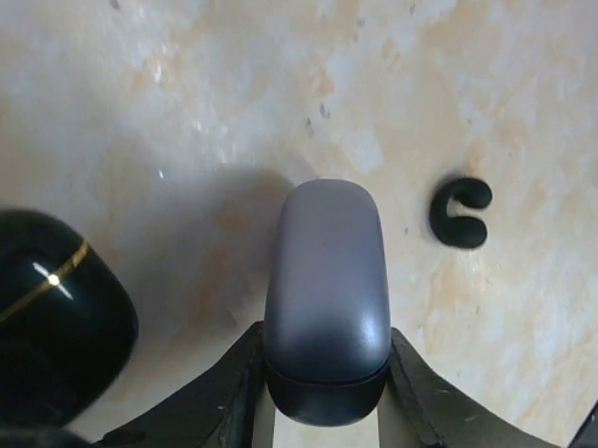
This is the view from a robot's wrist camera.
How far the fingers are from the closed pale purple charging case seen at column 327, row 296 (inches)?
1.9
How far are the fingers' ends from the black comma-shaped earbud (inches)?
3.2
